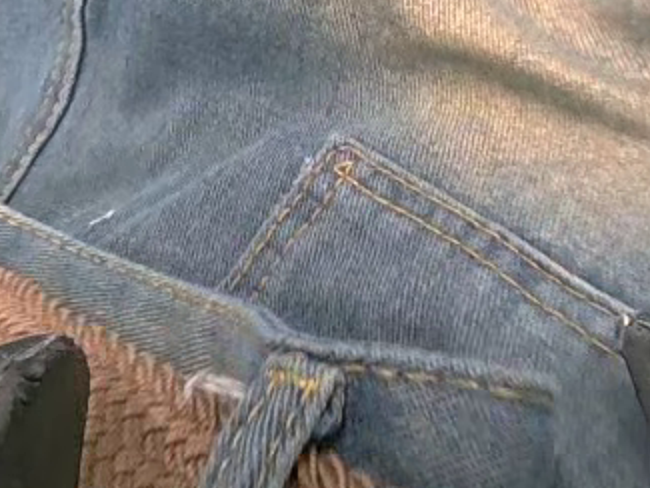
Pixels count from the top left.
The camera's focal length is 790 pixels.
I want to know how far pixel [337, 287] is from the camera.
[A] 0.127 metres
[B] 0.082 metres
A
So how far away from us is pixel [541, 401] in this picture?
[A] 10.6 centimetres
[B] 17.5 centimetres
A
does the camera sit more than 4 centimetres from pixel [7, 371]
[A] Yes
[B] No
A
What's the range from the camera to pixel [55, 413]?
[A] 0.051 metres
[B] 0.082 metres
B
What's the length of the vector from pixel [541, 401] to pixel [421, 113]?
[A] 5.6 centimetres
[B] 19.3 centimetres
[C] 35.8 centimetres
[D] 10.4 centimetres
A
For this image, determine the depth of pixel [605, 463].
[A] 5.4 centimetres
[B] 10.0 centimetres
B
